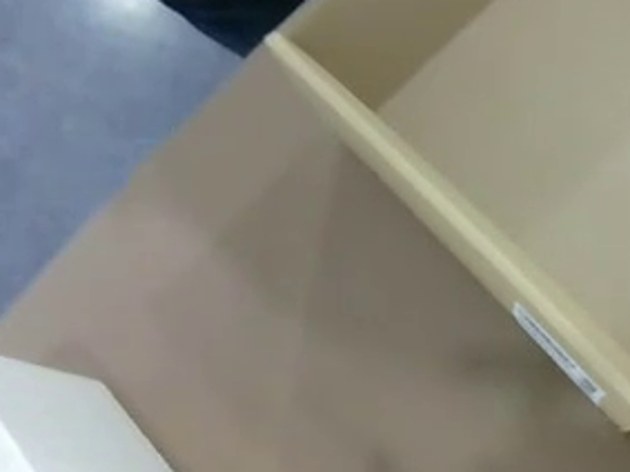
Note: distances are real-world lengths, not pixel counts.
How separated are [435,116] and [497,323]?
112 mm

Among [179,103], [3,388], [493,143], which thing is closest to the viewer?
[3,388]

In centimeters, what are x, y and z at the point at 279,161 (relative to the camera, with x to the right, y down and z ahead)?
(-2.0, -4.0, 43.3)

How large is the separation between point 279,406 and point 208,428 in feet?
0.136

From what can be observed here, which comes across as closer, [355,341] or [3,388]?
[3,388]

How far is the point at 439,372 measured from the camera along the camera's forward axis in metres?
0.382

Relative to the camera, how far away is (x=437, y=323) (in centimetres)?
38.8

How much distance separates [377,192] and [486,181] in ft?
0.185

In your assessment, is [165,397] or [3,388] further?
[165,397]

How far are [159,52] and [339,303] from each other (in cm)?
127.5

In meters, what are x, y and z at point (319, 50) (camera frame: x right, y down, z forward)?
(0.001, -0.082, 0.347)

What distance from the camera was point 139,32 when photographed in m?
1.595

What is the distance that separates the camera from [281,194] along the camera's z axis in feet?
1.405

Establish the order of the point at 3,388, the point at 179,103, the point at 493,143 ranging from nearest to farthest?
the point at 3,388
the point at 493,143
the point at 179,103

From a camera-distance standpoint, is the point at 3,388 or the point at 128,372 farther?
the point at 128,372

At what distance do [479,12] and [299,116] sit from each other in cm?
11.2

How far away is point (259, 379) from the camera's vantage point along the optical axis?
40.9 centimetres

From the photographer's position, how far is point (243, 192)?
43.5cm

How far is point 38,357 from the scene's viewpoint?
1.487ft

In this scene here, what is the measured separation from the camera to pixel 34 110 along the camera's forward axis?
163.1cm

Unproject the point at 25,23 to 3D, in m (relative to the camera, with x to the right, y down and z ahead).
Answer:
(-0.651, -0.483, 1.697)

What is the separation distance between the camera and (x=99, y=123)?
1.574 m

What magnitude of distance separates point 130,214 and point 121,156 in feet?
3.711
